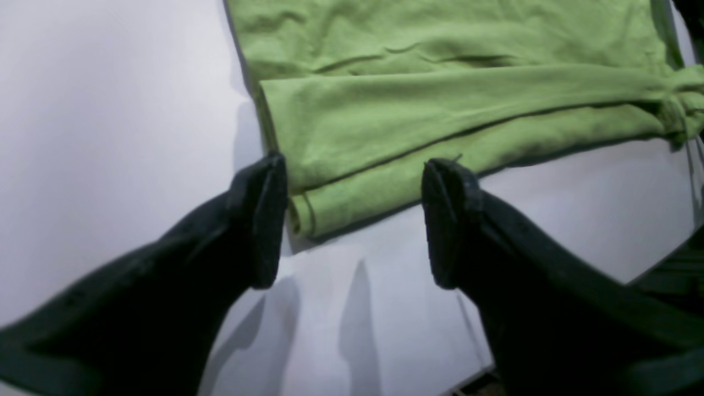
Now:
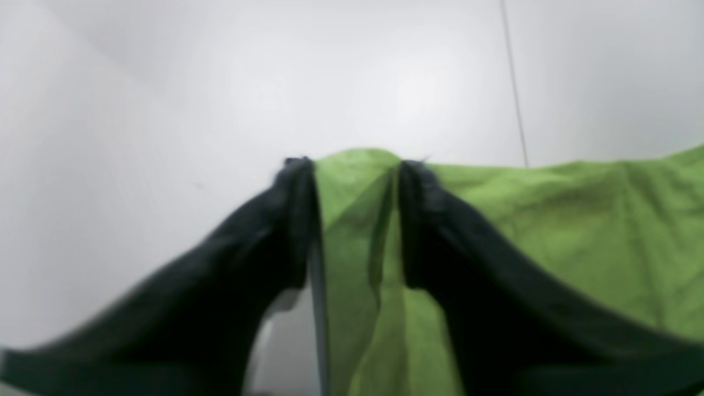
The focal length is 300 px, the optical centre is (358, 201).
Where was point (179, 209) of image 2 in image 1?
out of view
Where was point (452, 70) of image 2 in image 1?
out of view
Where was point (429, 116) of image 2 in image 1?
out of view
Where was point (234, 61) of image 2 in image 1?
out of view
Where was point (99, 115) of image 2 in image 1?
out of view
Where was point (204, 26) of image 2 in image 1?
out of view
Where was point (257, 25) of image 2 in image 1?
out of view
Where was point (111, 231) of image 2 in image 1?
out of view
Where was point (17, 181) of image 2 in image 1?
out of view
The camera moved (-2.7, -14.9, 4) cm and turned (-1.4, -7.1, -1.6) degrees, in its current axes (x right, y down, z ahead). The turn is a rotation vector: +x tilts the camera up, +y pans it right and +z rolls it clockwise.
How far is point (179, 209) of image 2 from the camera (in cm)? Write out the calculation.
In image 1: out of view, so can't triangulate
Depth ≈ 10.6 cm
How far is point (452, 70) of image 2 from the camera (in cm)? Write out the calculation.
In image 1: out of view, so can't triangulate
Depth ≈ 14.0 cm
